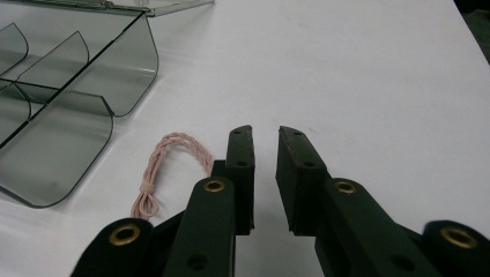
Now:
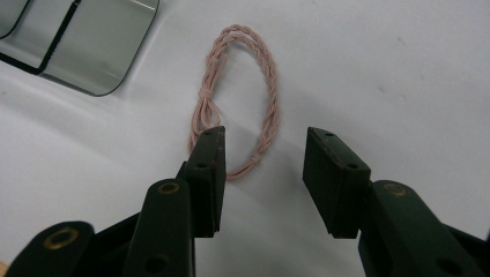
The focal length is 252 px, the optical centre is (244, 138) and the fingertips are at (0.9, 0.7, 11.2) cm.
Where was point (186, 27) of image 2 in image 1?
[134, 146]
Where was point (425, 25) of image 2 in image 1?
[326, 117]
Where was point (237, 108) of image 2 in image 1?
[177, 198]
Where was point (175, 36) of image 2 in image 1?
[123, 154]
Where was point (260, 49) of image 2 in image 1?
[196, 147]
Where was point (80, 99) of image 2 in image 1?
[18, 220]
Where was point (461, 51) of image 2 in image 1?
[361, 129]
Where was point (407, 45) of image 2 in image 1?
[317, 133]
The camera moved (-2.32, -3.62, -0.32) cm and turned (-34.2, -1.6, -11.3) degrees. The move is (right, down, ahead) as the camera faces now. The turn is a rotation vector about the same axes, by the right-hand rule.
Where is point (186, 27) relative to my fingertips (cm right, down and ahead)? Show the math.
In image 1: (134, 146)
Lens distortion: small
Corrected for the turn = (134, 146) rotated by (34.2, 1.6, 11.3) degrees = (138, -48)
Parallax in y = -48 − 27 = -75 px
Pixels from centre = -48 − 138 = -186 px
Depth = (focal length × move down − pixels from centre × move ahead) ÷ parallax = (252 × (-3.62) − (-186) × (-0.32)) ÷ (-75) = (-912.24 − 59.52) ÷ (-75) = -971.76 ÷ (-75) = 13.0 cm
Right of the camera = (x − centre x) × depth ÷ focal length = (186 − 244) × 13.0 ÷ 252 = -3.0 cm
Down from the camera = (y − centre y) × depth ÷ focal length = (27 − 138) × 13.0 ÷ 252 = -5.7 cm
From the fingertips = (right, down, depth) − fingertips = (-3.0, -5.7, 13.0) − (0.9, 0.7, 11.2) = (-3.9, -6.4, 1.8) cm
If I closed now, would that point be between the fingertips? no
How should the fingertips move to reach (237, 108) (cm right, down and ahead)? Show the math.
In image 1: (177, 198)
Lens distortion: small
Corrected for the turn = (177, 198) rotated by (34.2, 1.6, 11.3) degrees = (186, 28)
Parallax in y = 28 − 108 = -80 px
Pixels from centre = 28 − 138 = -110 px
Depth = (focal length × move down − pixels from centre × move ahead) ÷ parallax = (252 × (-3.62) − (-110) × (-0.32)) ÷ (-80) = (-912.24 − 35.2) ÷ (-80) = -947.44 ÷ (-80) = 11.8 cm
Right of the camera = (x − centre x) × depth ÷ focal length = (237 − 244) × 11.8 ÷ 252 = -0.3 cm
Down from the camera = (y − centre y) × depth ÷ focal length = (108 − 138) × 11.8 ÷ 252 = -1.4 cm
From the fingertips = (right, down, depth) − fingertips = (-0.3, -1.4, 11.8) − (0.9, 0.7, 11.2) = (-1.2, -2.1, 0.6) cm
If I closed now, would that point be between the fingertips? maybe
